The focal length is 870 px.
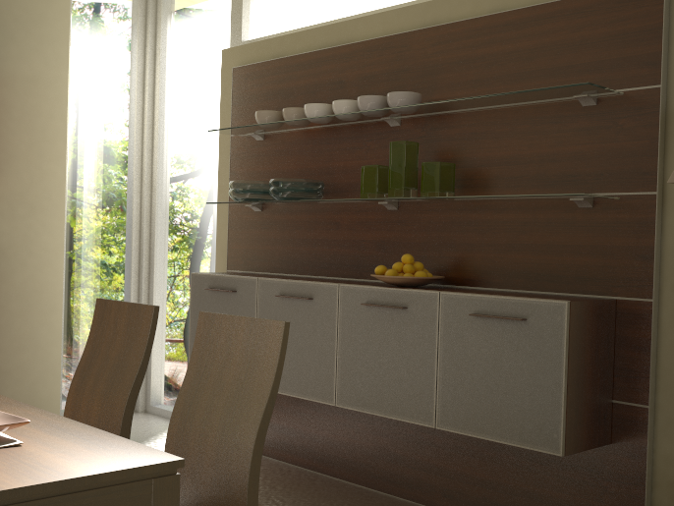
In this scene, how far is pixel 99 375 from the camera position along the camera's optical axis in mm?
2690

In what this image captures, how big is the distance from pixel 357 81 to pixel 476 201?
1.03m

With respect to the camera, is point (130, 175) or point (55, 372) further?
point (130, 175)

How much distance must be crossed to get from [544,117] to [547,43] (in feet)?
1.01

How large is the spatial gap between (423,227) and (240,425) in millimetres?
2118

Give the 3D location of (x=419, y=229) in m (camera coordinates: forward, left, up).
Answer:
(4.13, -0.39, 0.11)

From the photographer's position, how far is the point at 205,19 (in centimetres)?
577

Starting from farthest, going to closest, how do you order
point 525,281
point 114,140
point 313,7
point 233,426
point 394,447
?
point 114,140, point 313,7, point 394,447, point 525,281, point 233,426

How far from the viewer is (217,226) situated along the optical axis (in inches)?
214

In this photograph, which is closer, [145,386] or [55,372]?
[55,372]

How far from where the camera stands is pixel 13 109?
5496mm

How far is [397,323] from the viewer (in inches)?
147

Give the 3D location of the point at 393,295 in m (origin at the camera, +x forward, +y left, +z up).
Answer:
(3.77, -0.25, -0.18)

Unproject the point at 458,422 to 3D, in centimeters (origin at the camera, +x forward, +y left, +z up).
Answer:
(348, -49, -69)

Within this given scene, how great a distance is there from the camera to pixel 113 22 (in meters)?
6.05

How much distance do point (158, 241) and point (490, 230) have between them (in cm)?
303

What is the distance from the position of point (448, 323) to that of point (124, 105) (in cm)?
348

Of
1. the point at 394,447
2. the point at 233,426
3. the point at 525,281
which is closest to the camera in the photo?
the point at 233,426

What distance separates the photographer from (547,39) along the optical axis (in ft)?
11.8

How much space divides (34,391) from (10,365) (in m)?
0.24

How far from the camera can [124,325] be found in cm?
269

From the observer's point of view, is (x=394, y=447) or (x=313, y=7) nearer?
(x=394, y=447)

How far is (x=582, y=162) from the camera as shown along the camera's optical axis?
3474 millimetres
